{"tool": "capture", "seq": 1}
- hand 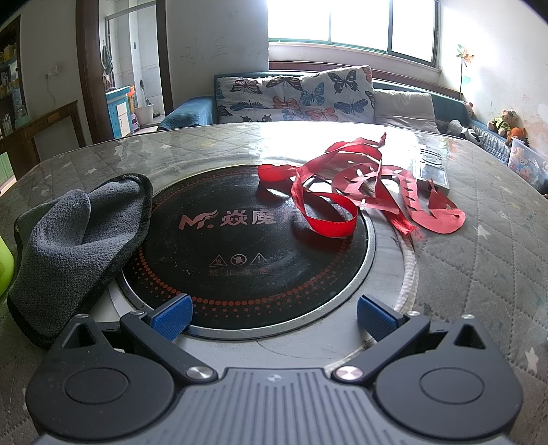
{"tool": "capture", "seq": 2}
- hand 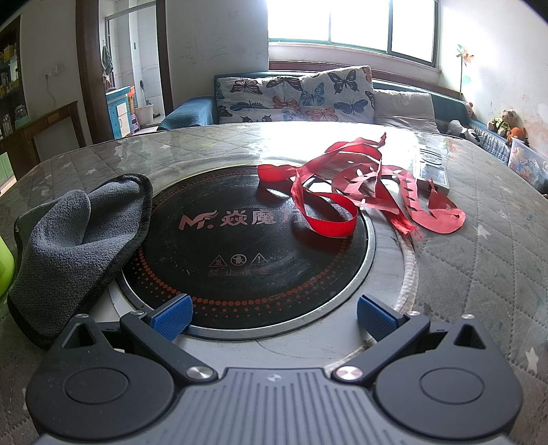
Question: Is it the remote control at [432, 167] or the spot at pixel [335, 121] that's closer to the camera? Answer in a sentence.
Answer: Of the remote control at [432, 167] and the spot at pixel [335, 121], nearest the camera position is the remote control at [432, 167].

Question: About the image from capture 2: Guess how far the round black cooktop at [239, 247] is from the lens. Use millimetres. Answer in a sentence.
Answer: The round black cooktop at [239, 247] is at a depth of 204 mm.

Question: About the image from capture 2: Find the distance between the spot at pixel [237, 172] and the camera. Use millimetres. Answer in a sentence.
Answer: The spot at pixel [237, 172] sits 313 mm from the camera.

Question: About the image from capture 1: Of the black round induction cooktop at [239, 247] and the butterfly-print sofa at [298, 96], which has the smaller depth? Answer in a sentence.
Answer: Between the butterfly-print sofa at [298, 96] and the black round induction cooktop at [239, 247], the nearer to the camera turns out to be the black round induction cooktop.

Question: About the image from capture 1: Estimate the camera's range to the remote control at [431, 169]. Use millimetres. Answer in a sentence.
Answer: As far as I can tell, the remote control at [431, 169] is 298 mm from the camera.

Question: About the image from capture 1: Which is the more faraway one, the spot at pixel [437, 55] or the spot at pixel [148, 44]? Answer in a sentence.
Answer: Out of the spot at pixel [437, 55] and the spot at pixel [148, 44], the one further from the camera is the spot at pixel [148, 44].

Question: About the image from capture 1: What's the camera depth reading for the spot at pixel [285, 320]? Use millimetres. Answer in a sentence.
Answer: The range from the camera to the spot at pixel [285, 320] is 152 mm.

